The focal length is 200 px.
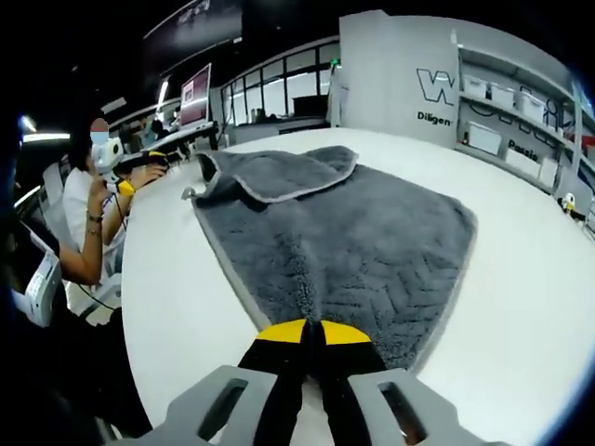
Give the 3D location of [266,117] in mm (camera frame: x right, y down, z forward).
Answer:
(-571, -1605, 2403)

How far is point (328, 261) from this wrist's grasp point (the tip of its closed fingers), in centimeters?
4.5

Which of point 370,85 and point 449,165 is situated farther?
point 370,85

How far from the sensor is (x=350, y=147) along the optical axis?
59.8 centimetres

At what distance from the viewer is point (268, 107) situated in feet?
14.424

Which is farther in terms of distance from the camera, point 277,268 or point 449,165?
point 449,165

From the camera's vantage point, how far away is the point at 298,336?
0.086 meters

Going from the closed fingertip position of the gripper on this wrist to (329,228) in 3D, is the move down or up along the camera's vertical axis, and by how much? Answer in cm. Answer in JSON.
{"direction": "up", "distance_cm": 5.8}

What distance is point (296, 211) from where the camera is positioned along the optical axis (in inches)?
9.04

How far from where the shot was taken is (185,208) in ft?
0.966

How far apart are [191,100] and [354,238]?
88.3 cm

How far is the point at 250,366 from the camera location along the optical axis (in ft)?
0.204

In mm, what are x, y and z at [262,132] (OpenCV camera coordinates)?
(-591, -1322, 2350)

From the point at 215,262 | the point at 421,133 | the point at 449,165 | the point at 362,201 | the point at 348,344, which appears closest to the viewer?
the point at 348,344

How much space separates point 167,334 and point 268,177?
269mm

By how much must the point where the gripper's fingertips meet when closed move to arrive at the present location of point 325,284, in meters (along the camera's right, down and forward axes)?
(0.003, -0.015, 0.013)

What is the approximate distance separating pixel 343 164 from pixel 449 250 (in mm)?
244

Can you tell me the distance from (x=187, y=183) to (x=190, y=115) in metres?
0.483

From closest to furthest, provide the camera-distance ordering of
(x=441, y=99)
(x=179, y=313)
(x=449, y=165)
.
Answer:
(x=179, y=313) < (x=449, y=165) < (x=441, y=99)

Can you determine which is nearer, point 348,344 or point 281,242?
point 348,344

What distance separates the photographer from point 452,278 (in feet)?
0.429

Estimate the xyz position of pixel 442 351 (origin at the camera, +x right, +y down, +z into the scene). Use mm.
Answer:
(88, 78, 85)

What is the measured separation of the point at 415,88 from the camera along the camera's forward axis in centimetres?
175.7

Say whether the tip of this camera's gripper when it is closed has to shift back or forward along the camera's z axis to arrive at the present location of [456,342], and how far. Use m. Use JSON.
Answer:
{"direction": "back", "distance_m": 0.040}

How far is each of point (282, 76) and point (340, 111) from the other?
2.621 m

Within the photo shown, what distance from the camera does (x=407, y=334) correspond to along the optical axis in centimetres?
10.0
